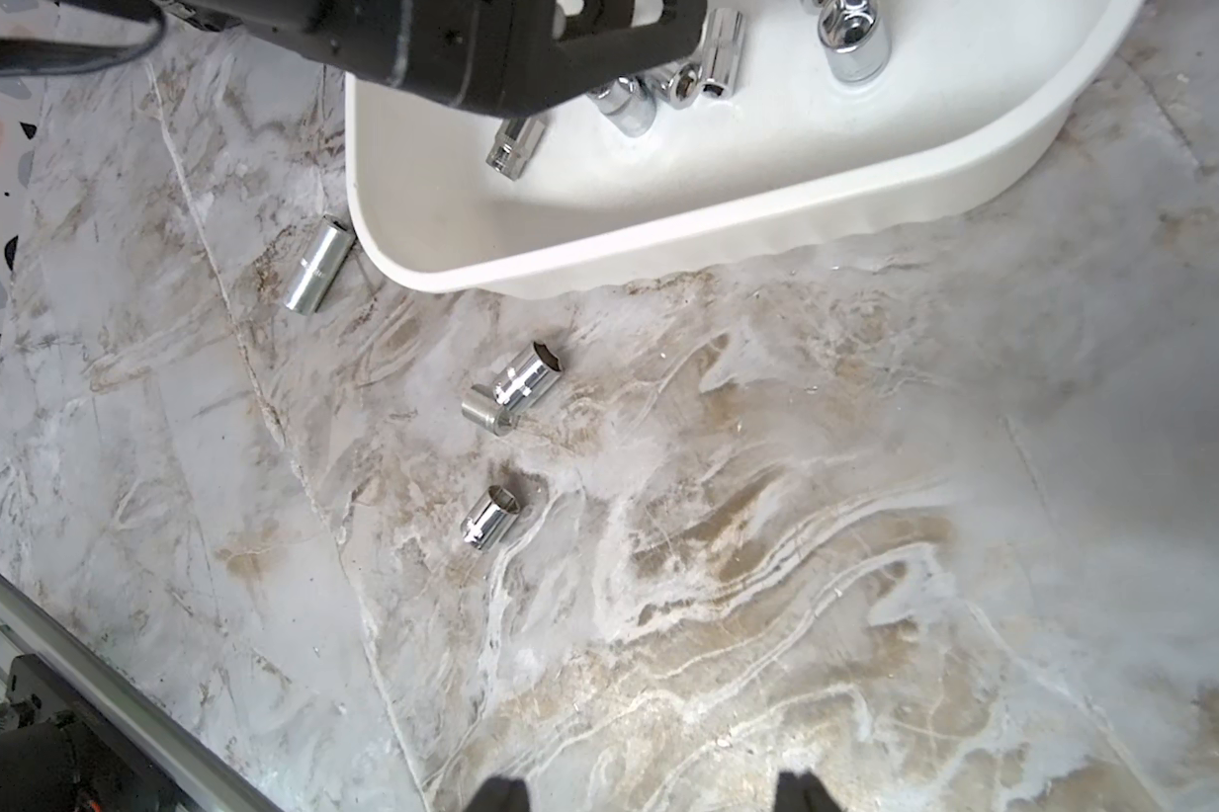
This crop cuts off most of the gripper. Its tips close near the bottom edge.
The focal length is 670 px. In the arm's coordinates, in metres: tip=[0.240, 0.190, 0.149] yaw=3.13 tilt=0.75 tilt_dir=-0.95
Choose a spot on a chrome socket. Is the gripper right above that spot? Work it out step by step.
Chrome socket: at (855, 37)
Where the gripper would land: (861, 649)
Gap right in the image ≈ 0.008 m
Gap up in the image ≈ 0.178 m
Image right, in the arm's axes = (cos(yaw), sin(yaw)) = (cos(3.13), sin(3.13)) = (-1.000, 0.012)
Image up, in the arm's axes = (-sin(yaw), cos(yaw)) = (-0.012, -1.000)
Move = gap right × image right + gap up × image up = 0.008 × (-1.000, 0.012) + 0.178 × (-0.012, -1.000) = (-0.010, -0.178) m
Target = tip + move = (0.240, 0.190) + (-0.010, -0.178) = (0.230, 0.012) m
Length of the move = √((-0.010)² + (-0.178)²) = 0.178 m
Lined up (within 0.02 m)? 0.178 ≥ 0.02, so no
